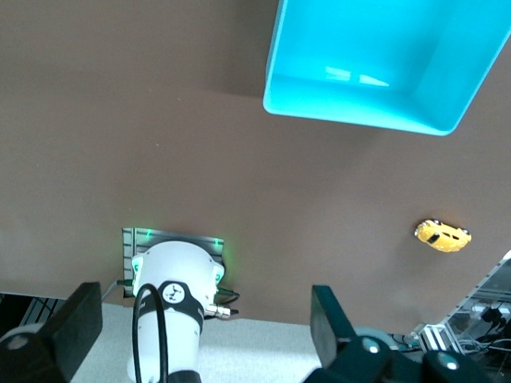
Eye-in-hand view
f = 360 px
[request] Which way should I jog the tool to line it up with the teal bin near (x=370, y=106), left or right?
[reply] Right
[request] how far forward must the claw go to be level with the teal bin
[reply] 313 mm
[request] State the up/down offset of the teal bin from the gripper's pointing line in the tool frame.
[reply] Up: 98 mm
